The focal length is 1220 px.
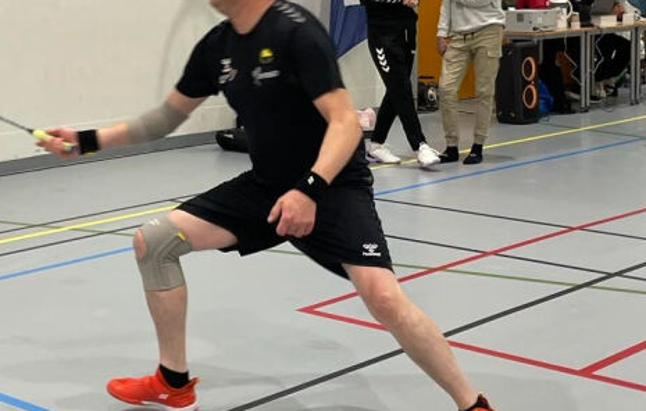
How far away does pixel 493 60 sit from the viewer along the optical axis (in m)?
9.24

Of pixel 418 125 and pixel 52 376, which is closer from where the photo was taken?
pixel 52 376

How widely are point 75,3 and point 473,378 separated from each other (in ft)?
20.4

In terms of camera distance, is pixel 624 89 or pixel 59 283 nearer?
pixel 59 283

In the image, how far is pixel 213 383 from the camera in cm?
461

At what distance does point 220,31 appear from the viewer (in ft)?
13.1

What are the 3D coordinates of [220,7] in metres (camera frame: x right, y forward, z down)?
(-0.33, 3.85, -0.63)

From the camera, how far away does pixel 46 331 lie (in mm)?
5311

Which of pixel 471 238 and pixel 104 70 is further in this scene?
pixel 104 70

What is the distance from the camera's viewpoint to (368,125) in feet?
15.3

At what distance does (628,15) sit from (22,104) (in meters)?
6.59

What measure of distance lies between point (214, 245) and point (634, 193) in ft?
16.0

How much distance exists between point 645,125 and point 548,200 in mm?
3829

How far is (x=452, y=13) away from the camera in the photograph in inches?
363

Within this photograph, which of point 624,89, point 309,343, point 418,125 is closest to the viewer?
point 309,343

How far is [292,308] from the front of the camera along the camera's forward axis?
5.60m

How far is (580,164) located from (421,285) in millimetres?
3884

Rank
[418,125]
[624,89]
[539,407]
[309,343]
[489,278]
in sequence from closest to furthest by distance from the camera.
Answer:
1. [539,407]
2. [309,343]
3. [489,278]
4. [418,125]
5. [624,89]

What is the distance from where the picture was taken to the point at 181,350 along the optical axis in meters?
4.18

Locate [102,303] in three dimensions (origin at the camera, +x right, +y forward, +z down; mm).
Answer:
(-1040, 5732, 460)

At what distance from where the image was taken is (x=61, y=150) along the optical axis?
13.6 ft

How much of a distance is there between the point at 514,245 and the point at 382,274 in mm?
3171

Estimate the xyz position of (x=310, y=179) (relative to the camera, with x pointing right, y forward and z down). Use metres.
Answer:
(-0.04, 3.56, -0.08)
